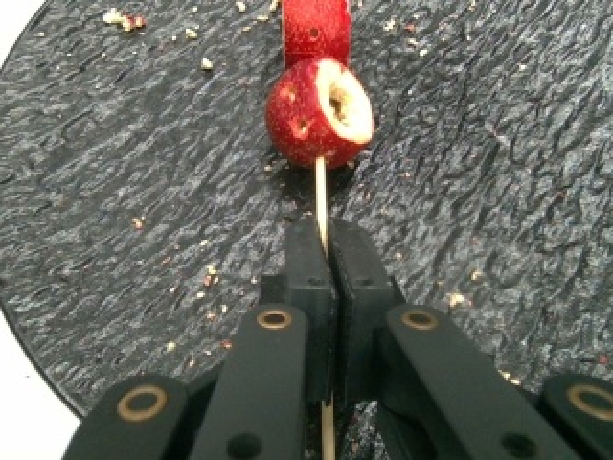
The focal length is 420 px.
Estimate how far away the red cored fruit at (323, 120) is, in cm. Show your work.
True size ≈ 2.6 cm
Edges: (280, 77), (357, 154)
Size in pixels = √((357 - 280)² + (154 - 77)²) = 109 px
Depth = focal length × true size / size in pixels = 420 × 2.6 / 109 = 10.0 cm
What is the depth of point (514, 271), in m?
0.115
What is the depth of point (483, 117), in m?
0.136
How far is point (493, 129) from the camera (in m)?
0.134
